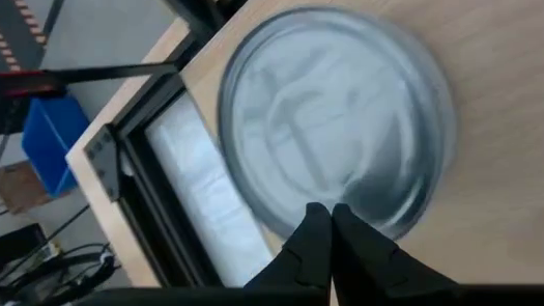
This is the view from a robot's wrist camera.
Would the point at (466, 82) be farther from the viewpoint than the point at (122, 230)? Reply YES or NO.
NO
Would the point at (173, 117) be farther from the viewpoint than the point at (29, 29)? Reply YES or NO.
NO
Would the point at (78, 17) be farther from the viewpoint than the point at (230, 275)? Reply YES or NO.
YES
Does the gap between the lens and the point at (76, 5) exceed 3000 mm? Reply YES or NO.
NO
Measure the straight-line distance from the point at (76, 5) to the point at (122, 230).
1478 mm
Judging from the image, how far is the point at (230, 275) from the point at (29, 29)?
1953 mm
